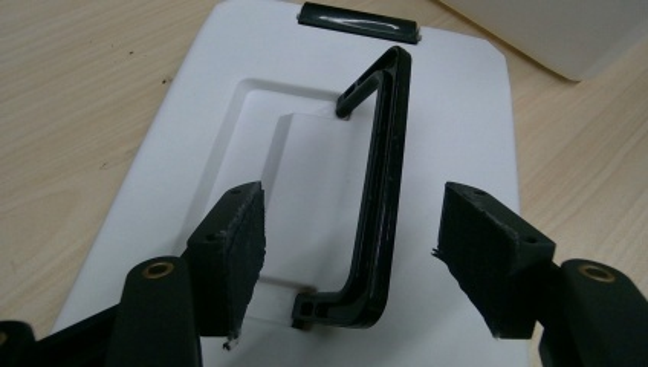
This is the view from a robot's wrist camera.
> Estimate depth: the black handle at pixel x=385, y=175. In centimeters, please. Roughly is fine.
10 centimeters
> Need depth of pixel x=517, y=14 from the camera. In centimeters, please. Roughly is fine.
21 centimeters
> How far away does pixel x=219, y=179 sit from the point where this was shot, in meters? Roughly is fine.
0.15 meters
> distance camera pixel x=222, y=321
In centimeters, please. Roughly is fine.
7 centimeters
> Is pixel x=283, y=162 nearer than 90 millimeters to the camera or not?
No
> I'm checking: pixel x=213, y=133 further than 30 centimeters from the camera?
No
